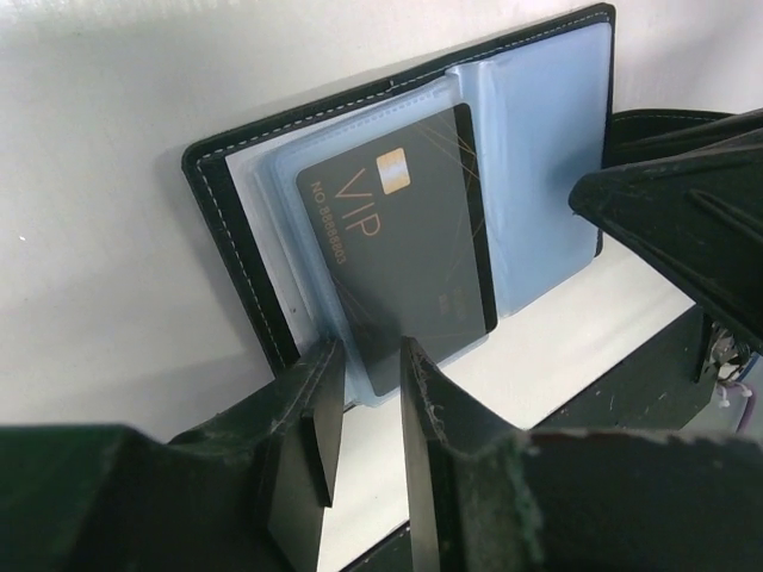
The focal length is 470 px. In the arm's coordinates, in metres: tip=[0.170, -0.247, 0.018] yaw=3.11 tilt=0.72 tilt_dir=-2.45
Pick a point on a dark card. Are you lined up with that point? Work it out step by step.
Dark card: at (394, 203)
Spot straight below the gripper: (369, 339)
Gap right in the picture ≈ 0.008 m
Gap up in the picture ≈ 0.043 m
Picture right, in the arm's axes = (cos(yaw), sin(yaw)) = (cos(3.11), sin(3.11)) = (-1.000, 0.032)
Picture up, in the arm's axes = (-sin(yaw), cos(yaw)) = (-0.032, -1.000)
Move = gap right × picture right + gap up × picture up = 0.008 × (-1.000, 0.032) + 0.043 × (-0.032, -1.000) = (-0.009, -0.043) m
Target = tip + move = (0.170, -0.247) + (-0.009, -0.043) = (0.161, -0.290) m
Length of the move = √((-0.009)² + (-0.043)²) = 0.044 m
Lined up (within 0.02 m)? 0.044 ≥ 0.02, so no
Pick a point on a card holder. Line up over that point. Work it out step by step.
Card holder: at (533, 86)
Spot straight below the gripper: (369, 339)
Gap right in the picture ≈ 0.064 m
Gap up in the picture ≈ 0.074 m
Picture right, in the arm's axes = (cos(yaw), sin(yaw)) = (cos(3.11), sin(3.11)) = (-1.000, 0.032)
Picture up, in the arm's axes = (-sin(yaw), cos(yaw)) = (-0.032, -1.000)
Move = gap right × picture right + gap up × picture up = 0.064 × (-1.000, 0.032) + 0.074 × (-0.032, -1.000) = (-0.066, -0.072) m
Target = tip + move = (0.170, -0.247) + (-0.066, -0.072) = (0.104, -0.319) m
Length of the move = √((-0.066)² + (-0.072)²) = 0.098 m
Lined up before the move (within 0.02 m)? 0.098 ≥ 0.02, so no
